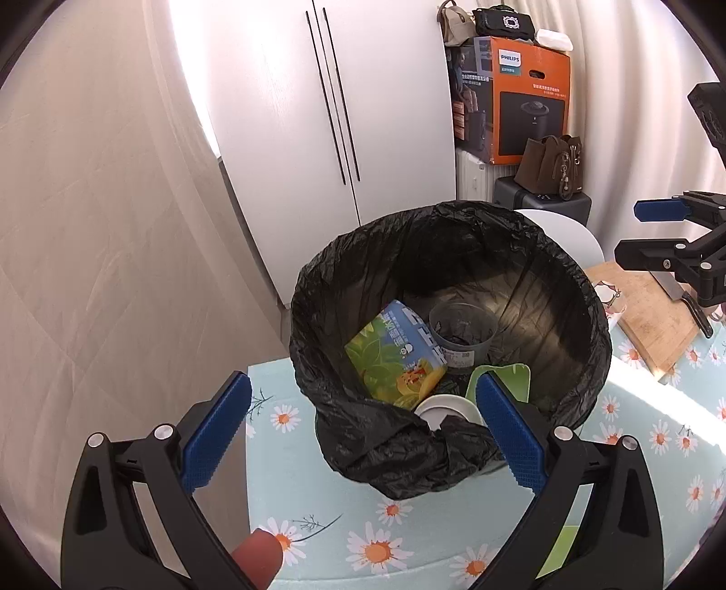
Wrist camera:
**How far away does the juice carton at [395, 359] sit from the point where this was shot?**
~0.274 m.

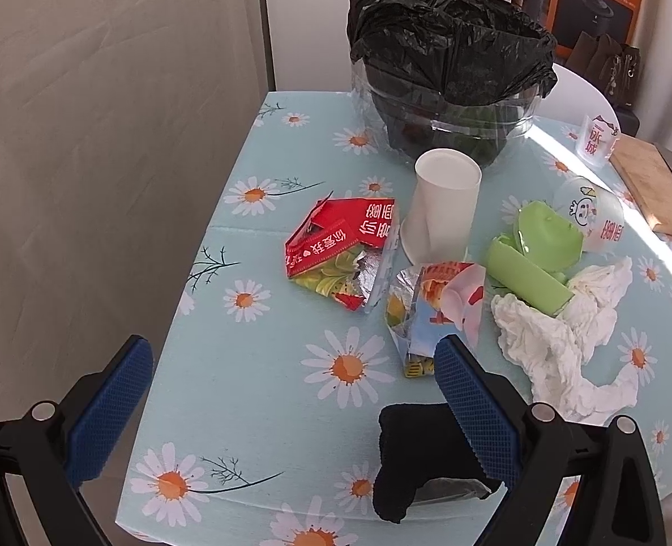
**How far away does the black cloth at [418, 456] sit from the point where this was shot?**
~0.171 m.

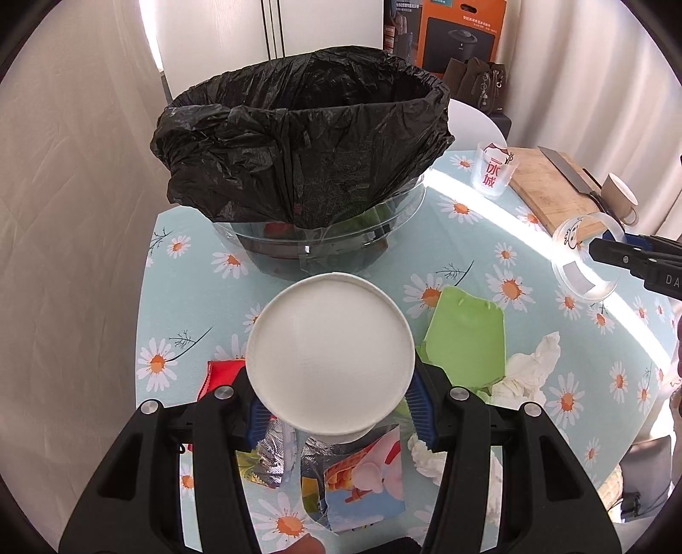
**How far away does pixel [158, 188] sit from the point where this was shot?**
~0.693 m.

